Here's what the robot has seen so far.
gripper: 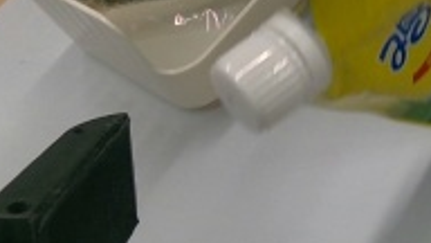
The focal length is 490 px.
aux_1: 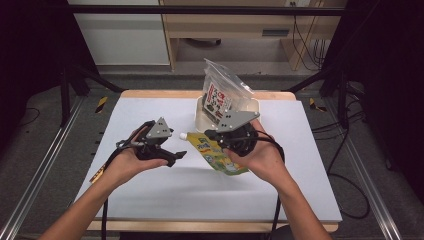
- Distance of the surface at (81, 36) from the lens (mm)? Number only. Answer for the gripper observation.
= 300
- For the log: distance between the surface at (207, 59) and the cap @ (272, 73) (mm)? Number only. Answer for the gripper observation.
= 158
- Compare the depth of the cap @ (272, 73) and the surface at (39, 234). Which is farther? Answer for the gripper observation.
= cap @ (272, 73)
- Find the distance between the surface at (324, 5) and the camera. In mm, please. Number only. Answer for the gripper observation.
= 103
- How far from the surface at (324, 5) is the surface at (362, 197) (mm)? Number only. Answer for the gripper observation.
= 165
